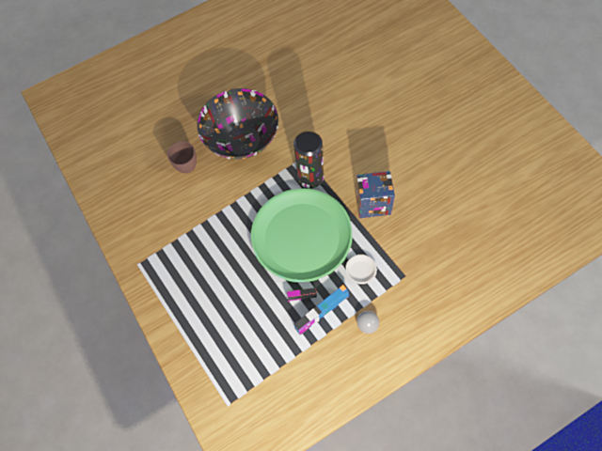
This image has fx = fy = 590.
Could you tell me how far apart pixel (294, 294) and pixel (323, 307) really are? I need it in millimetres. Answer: 59
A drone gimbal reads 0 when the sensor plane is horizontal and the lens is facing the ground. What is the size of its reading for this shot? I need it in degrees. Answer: 24
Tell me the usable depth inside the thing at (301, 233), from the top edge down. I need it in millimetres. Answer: 18
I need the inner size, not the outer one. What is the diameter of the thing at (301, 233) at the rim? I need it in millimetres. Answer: 184
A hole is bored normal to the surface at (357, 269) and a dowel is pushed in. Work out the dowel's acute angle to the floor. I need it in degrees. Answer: 90
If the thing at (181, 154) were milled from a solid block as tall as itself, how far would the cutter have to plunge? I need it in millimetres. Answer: 39
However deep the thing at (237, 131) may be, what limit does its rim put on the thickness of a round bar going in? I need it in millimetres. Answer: 159
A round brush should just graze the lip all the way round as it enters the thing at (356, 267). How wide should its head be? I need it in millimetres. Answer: 52
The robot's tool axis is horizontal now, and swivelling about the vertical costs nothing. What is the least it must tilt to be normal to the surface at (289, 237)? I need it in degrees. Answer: 90
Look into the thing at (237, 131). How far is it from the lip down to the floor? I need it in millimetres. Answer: 66
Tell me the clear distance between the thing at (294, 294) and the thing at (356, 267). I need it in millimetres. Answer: 64
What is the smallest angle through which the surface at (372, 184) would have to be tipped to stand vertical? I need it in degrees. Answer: 90
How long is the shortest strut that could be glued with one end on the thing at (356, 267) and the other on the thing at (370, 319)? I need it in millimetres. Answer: 54
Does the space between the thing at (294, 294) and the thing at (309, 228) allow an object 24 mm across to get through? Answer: No
